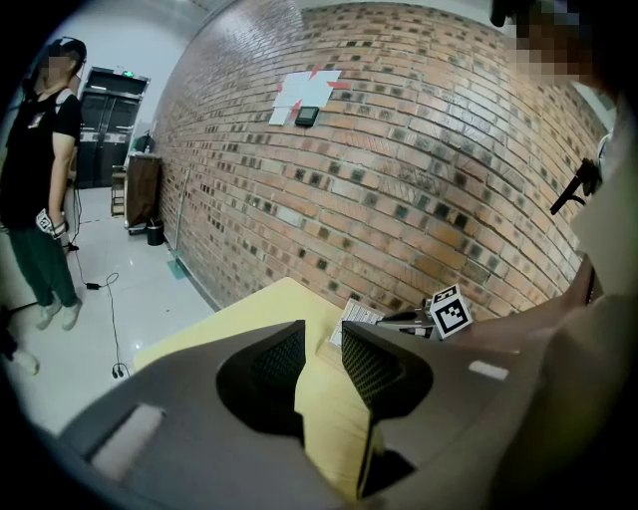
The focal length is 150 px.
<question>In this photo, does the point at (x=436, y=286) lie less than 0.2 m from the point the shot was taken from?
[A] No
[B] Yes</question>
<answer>A</answer>
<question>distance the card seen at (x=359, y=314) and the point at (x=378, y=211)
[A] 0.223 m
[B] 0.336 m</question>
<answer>B</answer>
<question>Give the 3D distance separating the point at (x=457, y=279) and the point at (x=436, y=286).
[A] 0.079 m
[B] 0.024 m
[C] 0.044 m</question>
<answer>A</answer>
